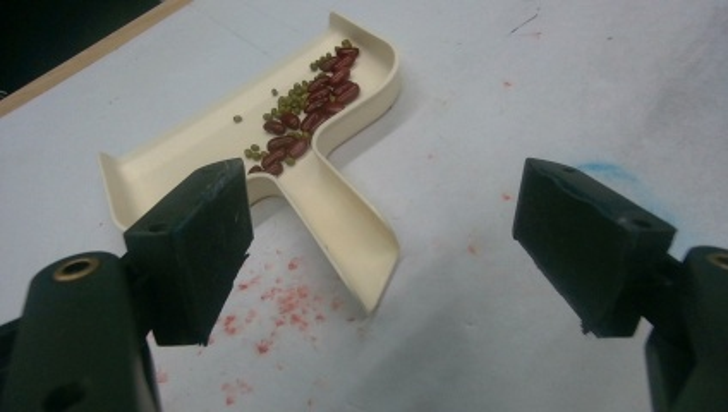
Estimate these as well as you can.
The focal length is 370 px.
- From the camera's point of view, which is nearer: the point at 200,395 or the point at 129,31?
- I'd say the point at 200,395.
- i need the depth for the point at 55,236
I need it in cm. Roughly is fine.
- Its depth is about 22 centimetres.
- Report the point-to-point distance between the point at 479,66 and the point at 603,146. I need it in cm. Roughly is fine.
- They're about 8 centimetres apart.
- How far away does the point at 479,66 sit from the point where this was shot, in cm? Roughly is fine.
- 21 centimetres from the camera.
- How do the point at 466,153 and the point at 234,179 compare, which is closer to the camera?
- The point at 234,179 is nearer.
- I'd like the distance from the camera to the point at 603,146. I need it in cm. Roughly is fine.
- About 16 centimetres.
